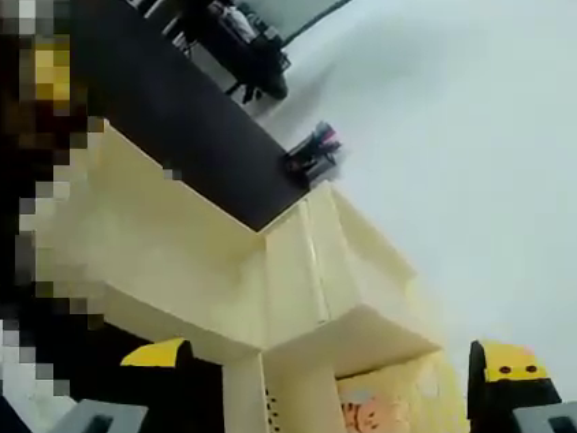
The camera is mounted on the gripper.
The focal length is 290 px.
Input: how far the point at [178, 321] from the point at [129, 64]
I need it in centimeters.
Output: 39.8cm
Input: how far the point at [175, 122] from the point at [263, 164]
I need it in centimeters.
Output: 21.6cm
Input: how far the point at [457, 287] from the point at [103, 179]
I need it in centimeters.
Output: 41.7cm
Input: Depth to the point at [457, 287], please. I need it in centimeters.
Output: 33.4cm
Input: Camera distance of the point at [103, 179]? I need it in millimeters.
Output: 196mm
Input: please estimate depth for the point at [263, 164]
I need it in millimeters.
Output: 571mm
